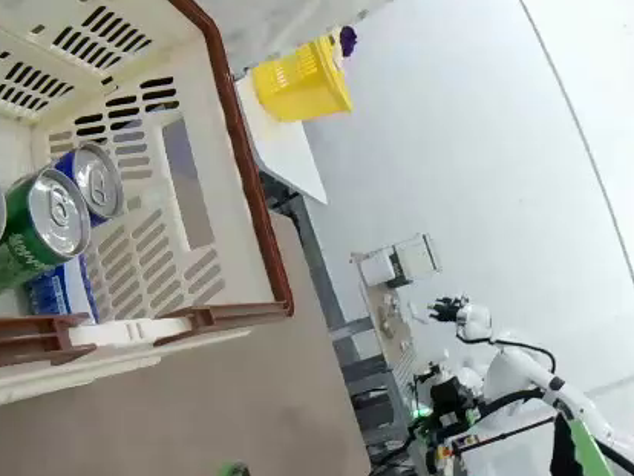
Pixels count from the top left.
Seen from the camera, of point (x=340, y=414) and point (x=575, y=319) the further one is point (x=575, y=319).
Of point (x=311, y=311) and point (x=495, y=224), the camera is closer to point (x=311, y=311).
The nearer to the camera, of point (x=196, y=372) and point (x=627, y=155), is point (x=196, y=372).
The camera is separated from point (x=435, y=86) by 15.6 ft.
